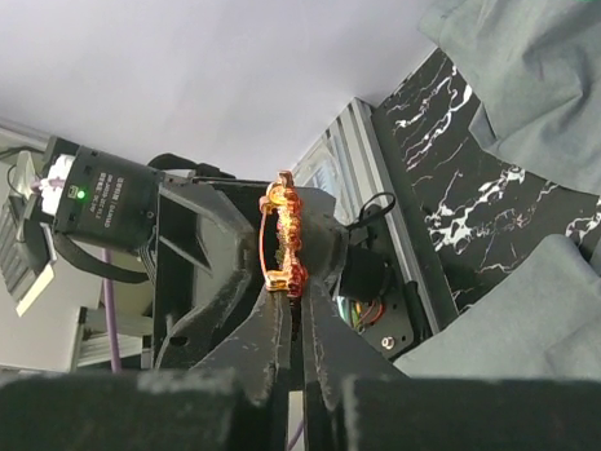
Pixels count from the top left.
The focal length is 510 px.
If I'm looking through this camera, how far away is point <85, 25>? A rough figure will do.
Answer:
About 25 inches.
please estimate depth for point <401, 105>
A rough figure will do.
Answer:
About 27 inches.
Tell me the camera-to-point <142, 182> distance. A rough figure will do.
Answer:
About 12 inches.
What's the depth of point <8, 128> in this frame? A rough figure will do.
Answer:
About 29 inches.
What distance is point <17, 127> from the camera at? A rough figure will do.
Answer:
About 29 inches.
